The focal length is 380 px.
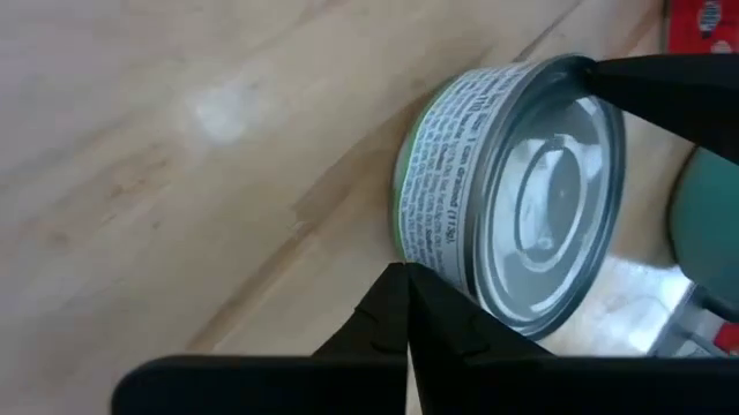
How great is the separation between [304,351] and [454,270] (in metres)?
0.055

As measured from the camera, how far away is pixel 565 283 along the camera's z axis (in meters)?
0.131

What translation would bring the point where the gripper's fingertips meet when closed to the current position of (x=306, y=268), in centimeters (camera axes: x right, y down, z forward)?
(-3.0, -0.2, 0.0)

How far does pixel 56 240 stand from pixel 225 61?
50mm

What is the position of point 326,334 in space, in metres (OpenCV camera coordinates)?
(-0.015, 0.041, 0.122)

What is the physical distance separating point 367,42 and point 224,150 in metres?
0.047

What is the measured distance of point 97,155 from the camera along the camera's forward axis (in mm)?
73

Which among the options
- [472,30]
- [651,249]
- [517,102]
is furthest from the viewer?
[651,249]

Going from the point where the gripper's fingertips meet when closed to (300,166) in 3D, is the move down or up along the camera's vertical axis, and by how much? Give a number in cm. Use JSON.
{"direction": "up", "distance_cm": 3.1}

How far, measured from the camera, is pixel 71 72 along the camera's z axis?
2.65 inches

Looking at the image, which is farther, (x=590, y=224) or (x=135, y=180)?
(x=590, y=224)

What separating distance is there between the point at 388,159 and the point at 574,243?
74 mm

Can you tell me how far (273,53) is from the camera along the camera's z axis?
0.284 feet

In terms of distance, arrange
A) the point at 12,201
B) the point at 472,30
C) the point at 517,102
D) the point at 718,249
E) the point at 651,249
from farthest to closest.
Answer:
the point at 651,249, the point at 718,249, the point at 472,30, the point at 517,102, the point at 12,201

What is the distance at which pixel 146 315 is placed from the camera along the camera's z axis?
0.088m

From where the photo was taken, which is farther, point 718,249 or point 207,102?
point 718,249

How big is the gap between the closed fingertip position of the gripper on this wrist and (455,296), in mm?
29

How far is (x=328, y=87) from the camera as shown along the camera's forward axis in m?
0.097

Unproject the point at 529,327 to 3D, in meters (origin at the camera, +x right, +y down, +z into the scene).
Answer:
(0.050, 0.038, 0.119)

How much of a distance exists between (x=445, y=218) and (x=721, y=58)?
0.087 metres

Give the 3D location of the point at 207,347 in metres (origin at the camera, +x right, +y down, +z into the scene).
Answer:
(-0.044, 0.036, 0.099)

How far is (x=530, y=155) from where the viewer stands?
10.8cm

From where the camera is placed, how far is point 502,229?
106 mm

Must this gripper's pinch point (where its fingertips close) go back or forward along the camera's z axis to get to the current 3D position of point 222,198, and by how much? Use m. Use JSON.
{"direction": "back", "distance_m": 0.020}

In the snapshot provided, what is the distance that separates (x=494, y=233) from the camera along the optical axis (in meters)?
0.103

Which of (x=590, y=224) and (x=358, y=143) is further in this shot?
(x=590, y=224)
